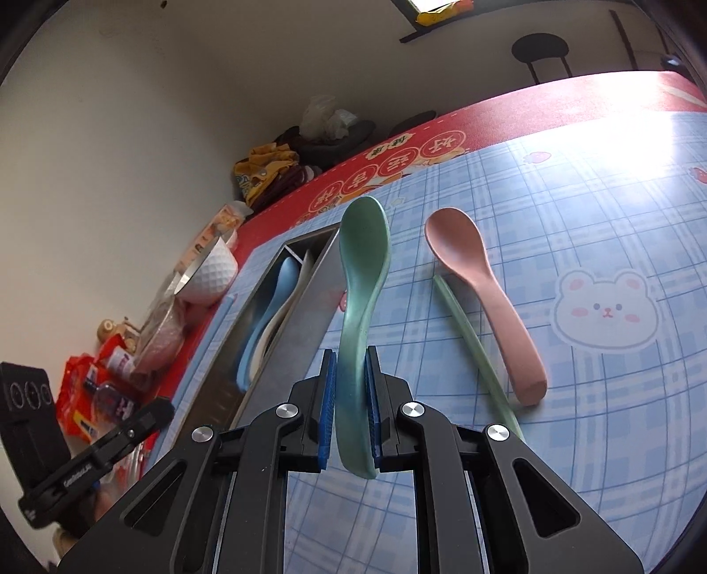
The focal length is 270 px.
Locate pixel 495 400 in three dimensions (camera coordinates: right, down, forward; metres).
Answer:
(0.067, 0.049, 0.106)

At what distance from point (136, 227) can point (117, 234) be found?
0.070 m

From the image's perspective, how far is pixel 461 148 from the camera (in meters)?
0.280

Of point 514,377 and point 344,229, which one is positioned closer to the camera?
point 514,377

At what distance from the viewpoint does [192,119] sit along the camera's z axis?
2.691 ft

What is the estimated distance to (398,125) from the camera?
0.985 metres

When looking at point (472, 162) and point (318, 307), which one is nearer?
point (318, 307)

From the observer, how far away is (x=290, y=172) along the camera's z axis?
2.656 ft

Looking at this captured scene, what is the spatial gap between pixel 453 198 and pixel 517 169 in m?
0.070

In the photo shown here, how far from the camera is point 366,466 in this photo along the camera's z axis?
9.4 centimetres

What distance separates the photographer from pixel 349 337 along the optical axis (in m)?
0.117

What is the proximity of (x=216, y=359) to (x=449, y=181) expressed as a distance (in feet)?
0.939

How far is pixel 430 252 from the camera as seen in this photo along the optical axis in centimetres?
20.4

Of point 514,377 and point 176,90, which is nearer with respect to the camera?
point 514,377

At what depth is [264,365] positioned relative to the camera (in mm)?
173

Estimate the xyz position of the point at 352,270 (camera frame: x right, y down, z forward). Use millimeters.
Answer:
(2, -12, 140)

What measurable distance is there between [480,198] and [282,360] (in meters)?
0.206
